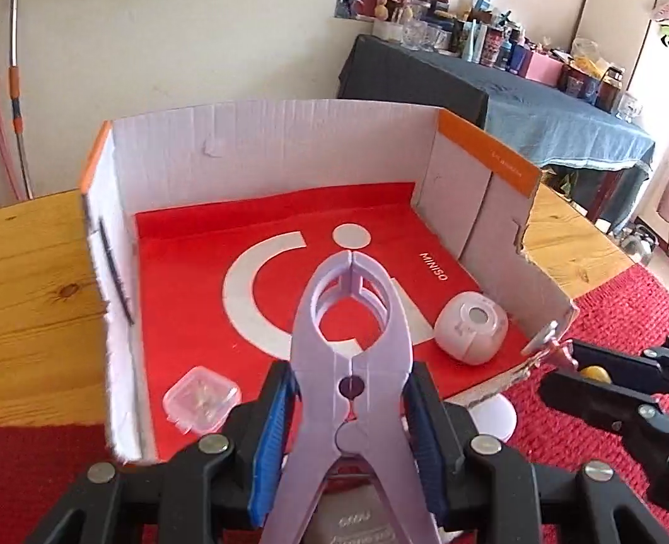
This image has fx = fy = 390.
[request] Pixel (354, 222) is how far from the camera in millimeters? A rough figure will do. Reply in plain English.
[reply] The depth of pixel (354, 222) is 347 millimetres.
[request] i need the depth for pixel (540, 406)
[millimeters] A rough figure will do. Reply in plain English.
[reply] From the lens, pixel (540, 406) is about 226 millimetres away.
[request] which of pixel (465, 289) and pixel (176, 464) does the camera see from farther away
Reply in plain English.
[reply] For pixel (465, 289) versus pixel (176, 464), the deeper object is pixel (465, 289).
[request] How far off is pixel (136, 524) from whoever took this picture in millimeters? A rough figure will do. Reply in plain English.
[reply] From where the picture was taken, pixel (136, 524) is about 64 millimetres away.
[request] depth of pixel (89, 345)
[millimeters] A rough figure will do. Reply in plain English.
[reply] The depth of pixel (89, 345) is 220 millimetres.
[request] What is the depth value of pixel (282, 498) in millimeters? A rough figure will do. Reply in plain English.
[reply] Relative to the camera, pixel (282, 498) sits at a depth of 86 millimetres.
